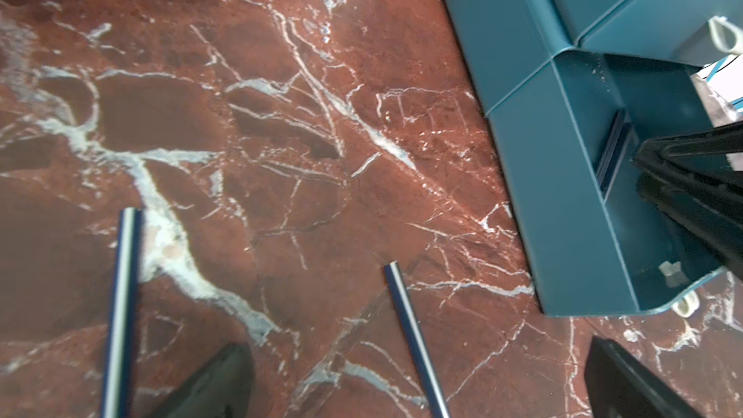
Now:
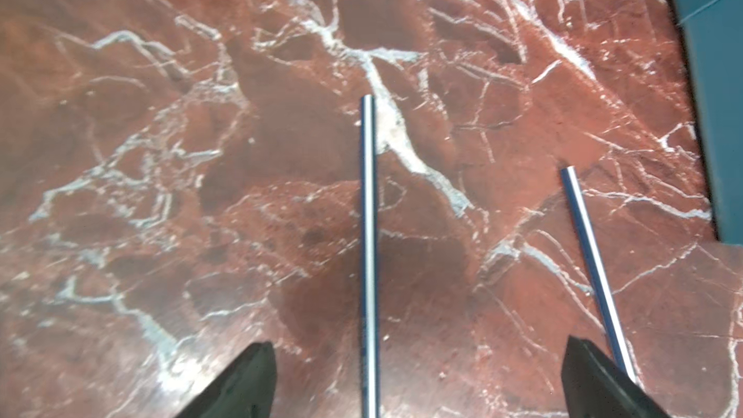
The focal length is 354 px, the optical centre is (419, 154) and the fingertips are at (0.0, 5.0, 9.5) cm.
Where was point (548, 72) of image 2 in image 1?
[368, 165]
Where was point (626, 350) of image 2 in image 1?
out of view
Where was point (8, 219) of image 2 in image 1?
out of view
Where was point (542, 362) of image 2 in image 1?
out of view
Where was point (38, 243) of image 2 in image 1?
out of view
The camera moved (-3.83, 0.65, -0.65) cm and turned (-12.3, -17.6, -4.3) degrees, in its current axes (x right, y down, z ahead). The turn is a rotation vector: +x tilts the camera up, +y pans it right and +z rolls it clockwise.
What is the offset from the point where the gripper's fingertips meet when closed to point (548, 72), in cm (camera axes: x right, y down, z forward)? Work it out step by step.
In image 1: (368, 165)
Lens distortion: small
Without the rotation = (368, 165) rotated by (12.3, 17.6, 4.3) degrees = (480, 88)
Disparity in x = 480 - 548 = -68 px
Pixels from centre = 480 - 419 = 61 px
Depth = (focal length * move right - pixels from centre * move ahead) / disparity = (354 * (-3.83) - 61 * (-0.65)) / (-68) = (-1355.82 - (-39.65)) / (-68) = -1316.17 / (-68) = 19.4 cm
Right of the camera: about 7.1 cm
Down from the camera: about -4.2 cm
From the fingertips = (right, down, depth) - fingertips = (7.1, -4.2, 19.4) - (0.0, 5.0, 9.5) = (7.1, -9.2, 9.9) cm
Is that point where the fingertips would close? no
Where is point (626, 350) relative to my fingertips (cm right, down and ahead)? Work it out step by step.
In image 1: out of view, so can't triangulate
Depth by eye: about 16.9 cm
Right of the camera: about 9.9 cm
Down from the camera: about 8.8 cm
From the fingertips = (right, down, depth) - fingertips = (9.9, 8.8, 16.9) - (0.0, 5.0, 9.5) = (9.9, 3.8, 7.4) cm
Is that point where the fingertips would close? no
